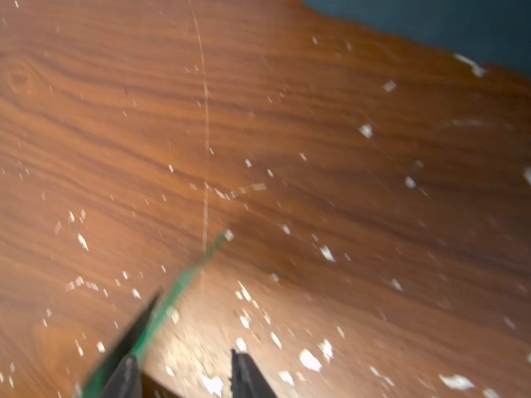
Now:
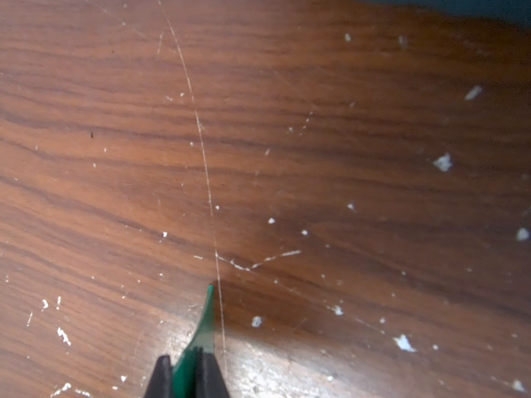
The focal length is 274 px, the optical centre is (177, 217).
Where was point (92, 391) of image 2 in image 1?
[99, 285]
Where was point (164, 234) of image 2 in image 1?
[170, 168]
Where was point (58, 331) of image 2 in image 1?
[79, 237]
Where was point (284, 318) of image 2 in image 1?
[248, 233]
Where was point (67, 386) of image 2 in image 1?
[80, 280]
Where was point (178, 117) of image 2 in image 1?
[192, 83]
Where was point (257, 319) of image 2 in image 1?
[229, 232]
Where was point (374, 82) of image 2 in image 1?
[328, 72]
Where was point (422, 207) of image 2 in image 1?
[349, 160]
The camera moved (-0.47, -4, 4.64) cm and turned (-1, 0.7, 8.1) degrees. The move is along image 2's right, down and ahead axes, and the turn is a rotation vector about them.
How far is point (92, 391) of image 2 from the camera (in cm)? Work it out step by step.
Match in image 1: (99, 285)
Lens distortion: small, but non-square pixels can throw off triangulation
Depth by eye ≈ 15.3 cm
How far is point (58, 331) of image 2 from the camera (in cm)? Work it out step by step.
Match in image 1: (79, 237)
Lens distortion: small, but non-square pixels can throw off triangulation
Depth by eye ≈ 15.9 cm
